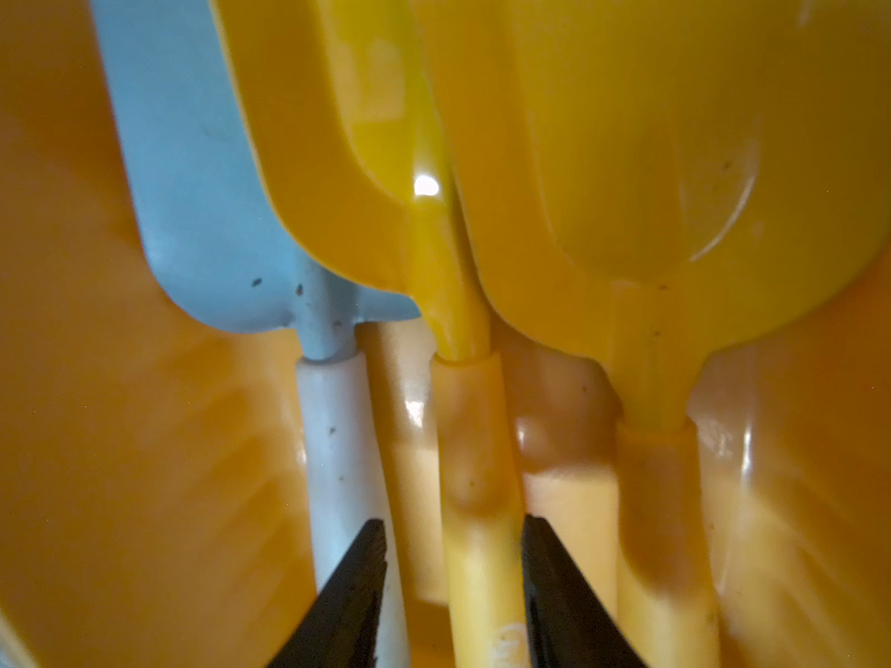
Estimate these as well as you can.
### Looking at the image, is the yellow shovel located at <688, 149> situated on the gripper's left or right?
Right.

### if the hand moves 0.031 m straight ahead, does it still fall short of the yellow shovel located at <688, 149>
No.

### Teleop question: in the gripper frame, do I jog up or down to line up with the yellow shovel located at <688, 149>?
Up.

